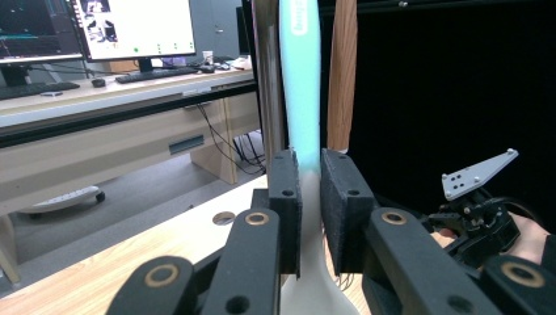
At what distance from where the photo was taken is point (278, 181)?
0.278 ft

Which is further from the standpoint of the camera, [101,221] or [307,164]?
[101,221]

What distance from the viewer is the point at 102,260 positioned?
51.0cm

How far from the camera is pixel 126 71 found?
1.797m

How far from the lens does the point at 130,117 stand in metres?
1.054

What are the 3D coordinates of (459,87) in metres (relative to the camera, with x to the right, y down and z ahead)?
(0.548, -0.213, 0.854)

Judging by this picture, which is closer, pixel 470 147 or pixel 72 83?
pixel 470 147

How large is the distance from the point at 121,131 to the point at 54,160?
0.934ft

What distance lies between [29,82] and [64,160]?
61.1cm

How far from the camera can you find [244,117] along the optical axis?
70.29 inches

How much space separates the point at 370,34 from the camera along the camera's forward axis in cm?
102.5

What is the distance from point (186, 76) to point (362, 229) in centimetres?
166.0

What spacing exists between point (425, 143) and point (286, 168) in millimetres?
1027

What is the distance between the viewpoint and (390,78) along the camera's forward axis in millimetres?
1014

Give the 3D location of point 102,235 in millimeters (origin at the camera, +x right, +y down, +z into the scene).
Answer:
(-902, 400, 1454)

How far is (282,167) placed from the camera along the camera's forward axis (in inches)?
3.69

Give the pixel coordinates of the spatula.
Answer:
(300, 79)

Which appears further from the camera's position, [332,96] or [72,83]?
[72,83]
